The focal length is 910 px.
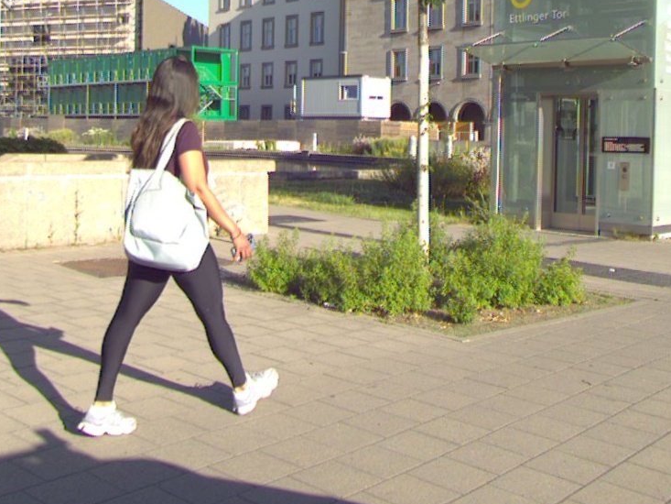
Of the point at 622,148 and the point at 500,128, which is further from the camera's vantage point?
the point at 500,128

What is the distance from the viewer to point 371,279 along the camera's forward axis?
7.37 metres

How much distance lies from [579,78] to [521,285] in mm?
7339

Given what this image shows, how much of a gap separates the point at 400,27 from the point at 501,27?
196 ft

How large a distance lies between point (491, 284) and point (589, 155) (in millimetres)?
7957

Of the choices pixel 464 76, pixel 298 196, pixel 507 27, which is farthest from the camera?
pixel 464 76

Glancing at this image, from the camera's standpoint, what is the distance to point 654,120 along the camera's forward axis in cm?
1364

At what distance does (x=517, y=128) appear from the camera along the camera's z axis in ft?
49.8

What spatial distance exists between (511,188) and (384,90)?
4930cm

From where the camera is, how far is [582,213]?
1500 centimetres

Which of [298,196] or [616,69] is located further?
[298,196]

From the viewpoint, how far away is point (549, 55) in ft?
47.5

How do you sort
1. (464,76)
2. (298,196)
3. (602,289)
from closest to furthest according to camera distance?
(602,289)
(298,196)
(464,76)

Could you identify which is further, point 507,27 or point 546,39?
point 507,27

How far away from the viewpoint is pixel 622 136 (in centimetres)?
1384

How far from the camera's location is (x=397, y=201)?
18140mm

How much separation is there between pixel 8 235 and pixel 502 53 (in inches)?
347

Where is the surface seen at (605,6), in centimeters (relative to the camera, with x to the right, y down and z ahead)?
(410, -360, 1391)

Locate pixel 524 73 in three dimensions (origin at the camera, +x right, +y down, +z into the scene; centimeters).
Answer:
(309, -283, 1497)

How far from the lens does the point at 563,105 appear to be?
15.6 m

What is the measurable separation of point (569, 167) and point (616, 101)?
166cm

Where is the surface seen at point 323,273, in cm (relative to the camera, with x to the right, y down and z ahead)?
(-11, 16, 774)

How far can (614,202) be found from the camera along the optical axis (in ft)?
46.5
